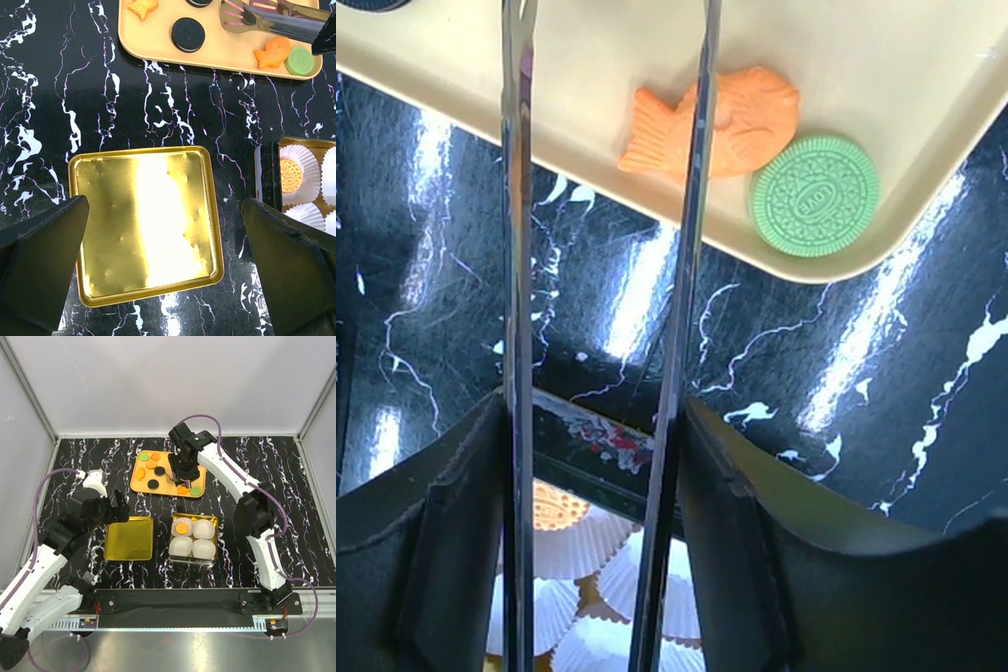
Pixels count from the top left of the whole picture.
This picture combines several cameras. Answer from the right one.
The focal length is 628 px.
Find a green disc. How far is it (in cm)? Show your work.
Pixel: (815, 195)
Endpoints: (767, 241), (865, 152)
Apparent size = √((865 − 767)² + (241 − 152)²) = 132 px
Real size ≈ 4.5 cm
Distance from the camera = focal length × real size / apparent size = 628 × 4.5 / 132 = 21.4 cm
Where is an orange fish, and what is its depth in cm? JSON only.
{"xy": [753, 121], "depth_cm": 20.6}
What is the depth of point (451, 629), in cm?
8.9
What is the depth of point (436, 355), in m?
0.29
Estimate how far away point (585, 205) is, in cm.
24.7
